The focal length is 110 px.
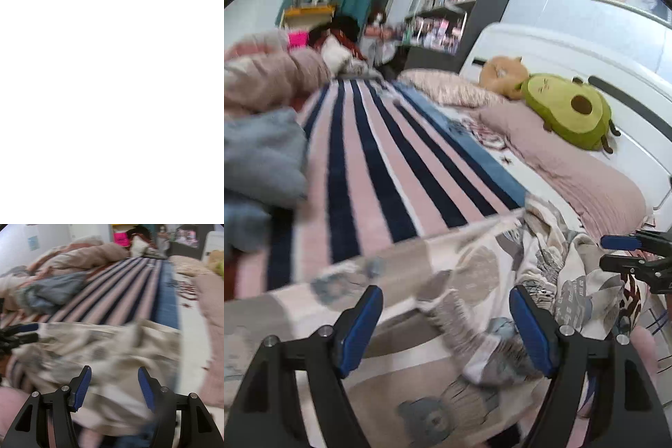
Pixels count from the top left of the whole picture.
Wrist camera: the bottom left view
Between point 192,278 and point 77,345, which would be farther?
point 192,278

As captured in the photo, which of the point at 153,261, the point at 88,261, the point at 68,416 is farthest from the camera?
the point at 153,261

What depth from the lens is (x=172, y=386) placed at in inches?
6.24

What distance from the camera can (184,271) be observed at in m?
0.50

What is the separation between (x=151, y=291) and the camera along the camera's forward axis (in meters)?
0.39

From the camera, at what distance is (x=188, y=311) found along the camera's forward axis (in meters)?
0.28

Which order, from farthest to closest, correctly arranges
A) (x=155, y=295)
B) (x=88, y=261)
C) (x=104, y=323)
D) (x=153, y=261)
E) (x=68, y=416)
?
(x=153, y=261), (x=88, y=261), (x=155, y=295), (x=104, y=323), (x=68, y=416)

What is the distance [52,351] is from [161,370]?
252mm

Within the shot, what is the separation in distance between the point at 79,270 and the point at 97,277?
231mm

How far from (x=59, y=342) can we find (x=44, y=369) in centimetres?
8.1

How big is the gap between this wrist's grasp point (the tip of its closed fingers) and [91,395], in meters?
0.07

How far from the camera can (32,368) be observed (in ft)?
0.66

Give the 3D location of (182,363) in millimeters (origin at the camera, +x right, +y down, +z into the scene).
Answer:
(151, 57, 183)

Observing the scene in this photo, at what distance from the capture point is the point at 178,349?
20.6cm

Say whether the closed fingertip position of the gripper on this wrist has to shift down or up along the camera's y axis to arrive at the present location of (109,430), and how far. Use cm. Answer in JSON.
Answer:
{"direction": "down", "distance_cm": 10.5}

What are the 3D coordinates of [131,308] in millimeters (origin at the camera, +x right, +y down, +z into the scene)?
(61, -88, 323)

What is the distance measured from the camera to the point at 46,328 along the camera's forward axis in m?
0.30

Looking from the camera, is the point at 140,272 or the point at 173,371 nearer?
the point at 173,371

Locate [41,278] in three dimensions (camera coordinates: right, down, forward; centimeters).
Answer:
(-34.8, -28.7, 37.8)

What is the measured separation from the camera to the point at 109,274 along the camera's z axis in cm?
58.1

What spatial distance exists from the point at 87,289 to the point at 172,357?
1.454ft

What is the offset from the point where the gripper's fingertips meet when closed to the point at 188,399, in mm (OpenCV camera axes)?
(57, 5, -73)

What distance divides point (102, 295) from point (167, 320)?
259 millimetres

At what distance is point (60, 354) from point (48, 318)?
0.20 m

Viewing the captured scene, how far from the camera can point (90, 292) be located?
430mm

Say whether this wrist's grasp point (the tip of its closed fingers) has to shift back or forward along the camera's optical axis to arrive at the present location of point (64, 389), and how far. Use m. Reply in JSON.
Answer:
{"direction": "back", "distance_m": 0.057}

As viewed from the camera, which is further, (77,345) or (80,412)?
(77,345)
